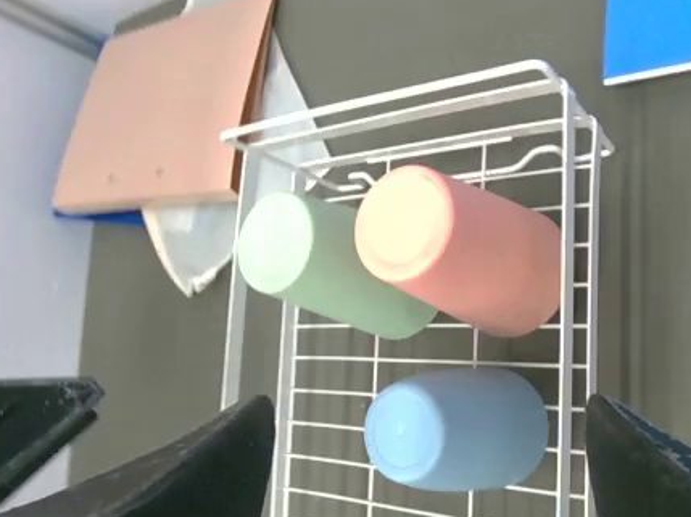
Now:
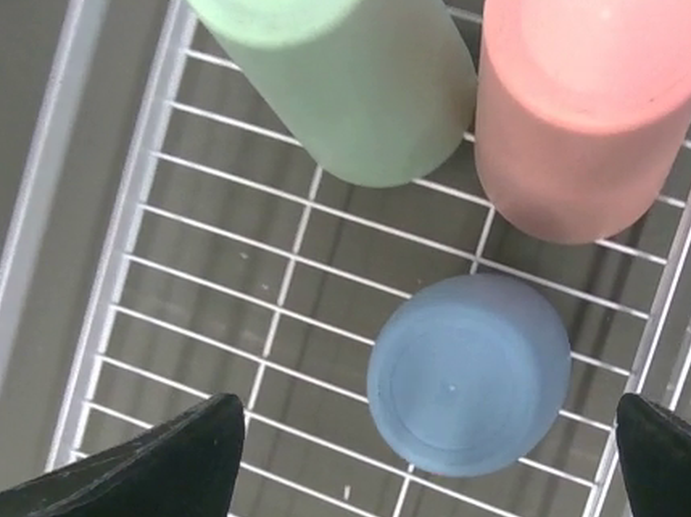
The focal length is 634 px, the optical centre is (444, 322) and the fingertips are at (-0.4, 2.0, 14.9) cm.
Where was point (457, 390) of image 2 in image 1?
[403, 431]
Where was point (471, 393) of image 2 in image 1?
[410, 431]
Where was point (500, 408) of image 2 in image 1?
[425, 436]
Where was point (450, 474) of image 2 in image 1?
[416, 484]
